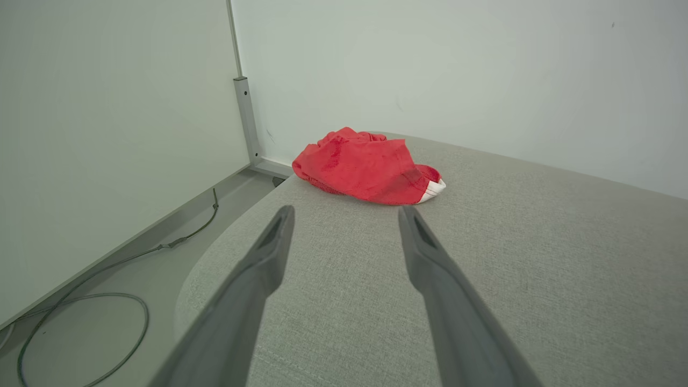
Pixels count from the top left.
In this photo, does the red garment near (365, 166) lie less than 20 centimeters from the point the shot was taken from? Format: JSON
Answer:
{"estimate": false}
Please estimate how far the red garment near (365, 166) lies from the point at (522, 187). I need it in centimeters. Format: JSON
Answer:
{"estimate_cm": 22.7}
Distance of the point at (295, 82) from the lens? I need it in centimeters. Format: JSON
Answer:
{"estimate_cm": 79.1}
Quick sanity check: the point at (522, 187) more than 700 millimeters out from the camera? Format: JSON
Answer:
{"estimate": false}
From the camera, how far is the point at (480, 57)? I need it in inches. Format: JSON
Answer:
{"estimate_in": 22.2}
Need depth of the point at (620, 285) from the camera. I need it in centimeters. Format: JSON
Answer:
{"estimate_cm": 23.4}
